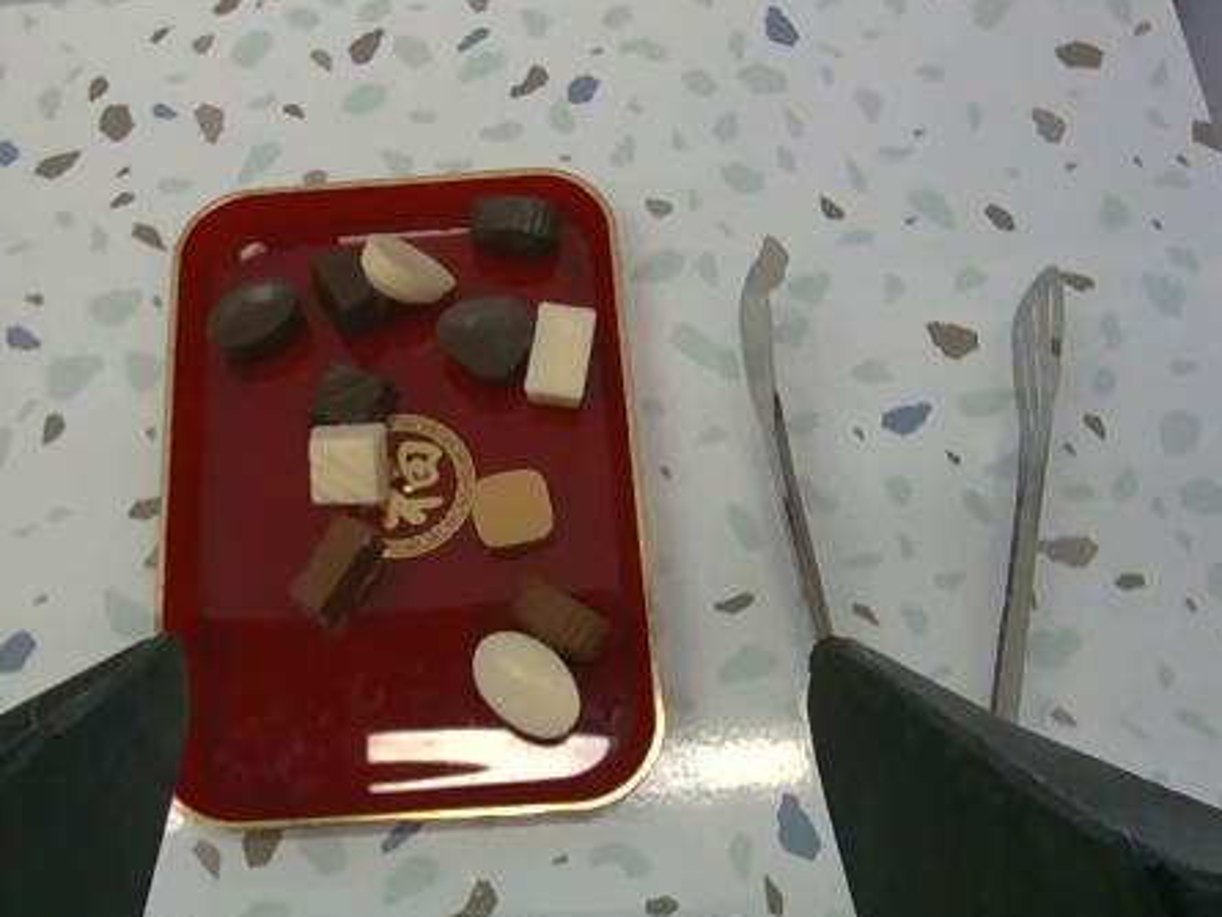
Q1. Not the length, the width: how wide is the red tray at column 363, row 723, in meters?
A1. 0.168 m

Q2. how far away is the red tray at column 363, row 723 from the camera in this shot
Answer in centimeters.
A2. 36.9 cm

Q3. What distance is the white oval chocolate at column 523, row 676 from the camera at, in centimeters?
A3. 35.1 cm

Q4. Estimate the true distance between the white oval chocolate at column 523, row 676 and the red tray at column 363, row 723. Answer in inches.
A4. 2.4 in

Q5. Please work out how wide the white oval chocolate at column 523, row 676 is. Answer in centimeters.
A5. 2.7 cm

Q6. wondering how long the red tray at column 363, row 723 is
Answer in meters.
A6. 0.242 m

